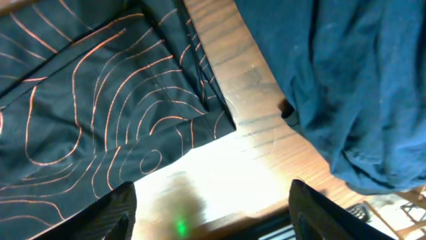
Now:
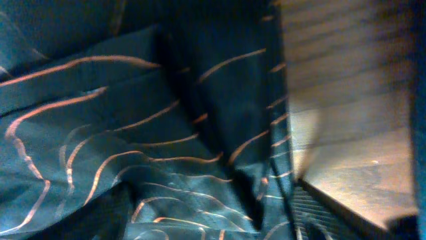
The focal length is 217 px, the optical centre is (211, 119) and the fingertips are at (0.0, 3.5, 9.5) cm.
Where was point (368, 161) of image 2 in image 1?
[250, 66]
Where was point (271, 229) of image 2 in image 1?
[216, 119]
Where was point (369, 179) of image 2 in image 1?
[256, 78]
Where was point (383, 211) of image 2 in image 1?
[273, 98]
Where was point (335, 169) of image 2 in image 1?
[237, 75]
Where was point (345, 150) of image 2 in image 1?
[236, 62]
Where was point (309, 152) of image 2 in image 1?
[219, 68]
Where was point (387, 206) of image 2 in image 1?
[274, 94]
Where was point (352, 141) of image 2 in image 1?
[236, 56]
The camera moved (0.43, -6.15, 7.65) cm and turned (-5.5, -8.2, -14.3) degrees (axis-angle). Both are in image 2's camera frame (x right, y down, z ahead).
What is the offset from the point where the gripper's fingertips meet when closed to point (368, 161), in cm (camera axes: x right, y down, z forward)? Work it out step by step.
In image 1: (250, 66)
Lens distortion: small
Without the rotation = (250, 66) rotated by (5.5, 8.2, 14.3) degrees = (300, 57)
Parallax in y = 57 - 161 = -104 px
Pixels from centre = 57 - 119 = -62 px
Depth = (focal length * move down - pixels from centre * move ahead) / parallax = (217 * (-6.15) - (-62) * 7.65) / (-104) = (-1334.55 - (-474.3)) / (-104) = -860.25 / (-104) = 8.3 cm
Right of the camera = (x - centre x) * depth / focal length = (368 - 211) * 8.3 / 217 = 6.0 cm
Down from the camera = (y - centre y) * depth / focal length = (161 - 119) * 8.3 / 217 = 1.6 cm
Offset = (right, down, depth) - fingertips = (6.0, 1.6, 8.3) - (0.0, 3.5, 9.5) = (6.0, -1.9, -1.2) cm
Would the fingertips close on that exact spot? no
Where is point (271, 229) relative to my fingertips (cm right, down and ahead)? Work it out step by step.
In image 1: (216, 119)
Lens distortion: small
Without the rotation = (216, 119) rotated by (5.5, 8.2, 14.3) degrees = (250, 103)
Parallax in y = 103 - 229 = -126 px
Pixels from centre = 103 - 119 = -16 px
Depth = (focal length * move down - pixels from centre * move ahead) / parallax = (217 * (-6.15) - (-16) * 7.65) / (-126) = (-1334.55 - (-122.4)) / (-126) = -1212.15 / (-126) = 9.6 cm
Right of the camera = (x - centre x) * depth / focal length = (271 - 211) * 9.6 / 217 = 2.7 cm
Down from the camera = (y - centre y) * depth / focal length = (229 - 119) * 9.6 / 217 = 4.9 cm
Offset = (right, down, depth) - fingertips = (2.7, 4.9, 9.6) - (0.0, 3.5, 9.5) = (2.7, 1.4, 0.1) cm
Would the fingertips close on that exact spot? maybe
